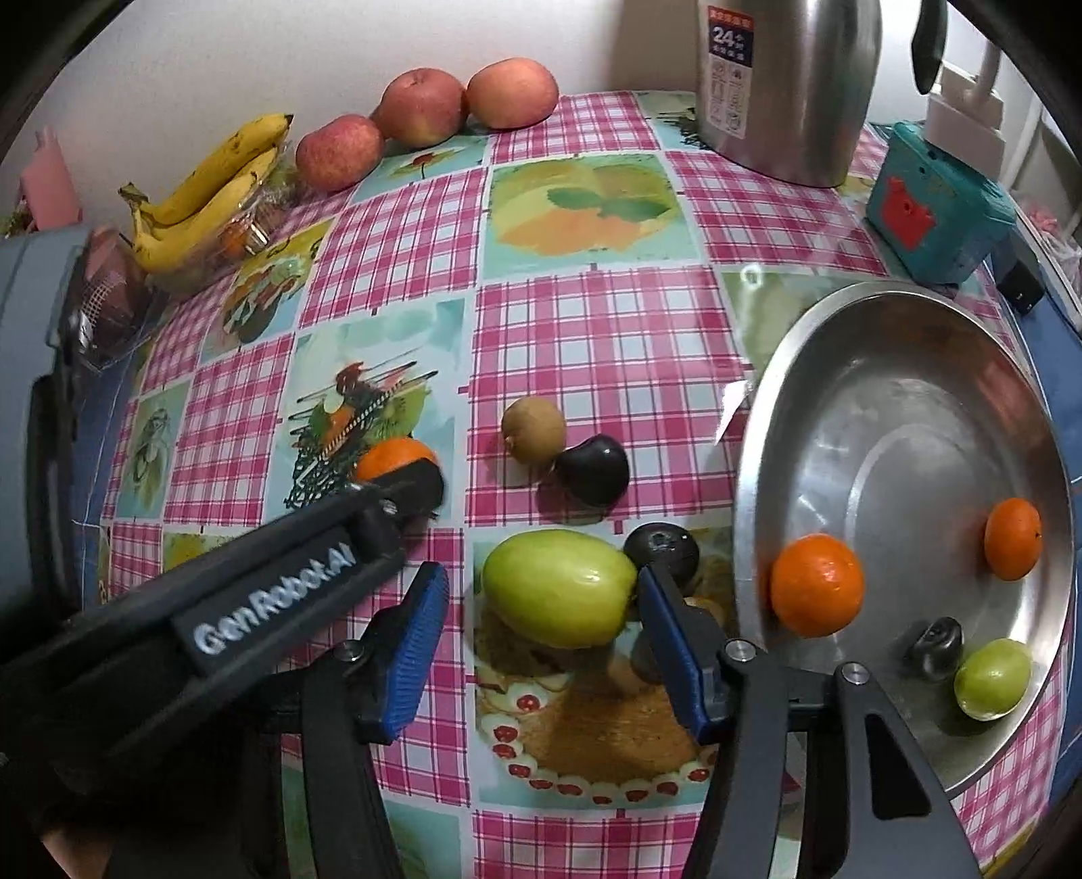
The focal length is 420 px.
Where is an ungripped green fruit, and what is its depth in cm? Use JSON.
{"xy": [558, 587], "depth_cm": 12.0}
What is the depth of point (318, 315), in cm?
22.6
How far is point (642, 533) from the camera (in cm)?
13.7
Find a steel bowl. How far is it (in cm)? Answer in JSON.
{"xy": [879, 351], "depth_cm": 14.4}
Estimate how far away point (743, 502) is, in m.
0.119
